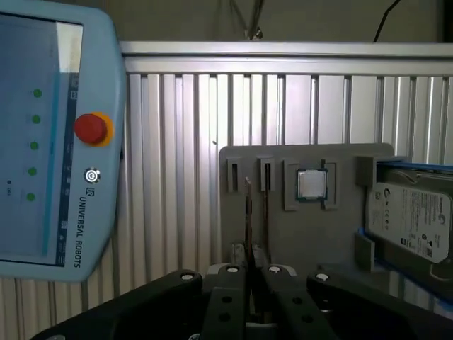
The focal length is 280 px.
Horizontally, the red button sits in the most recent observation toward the left.
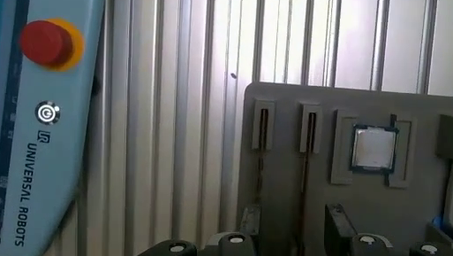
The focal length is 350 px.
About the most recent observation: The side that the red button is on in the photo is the left.
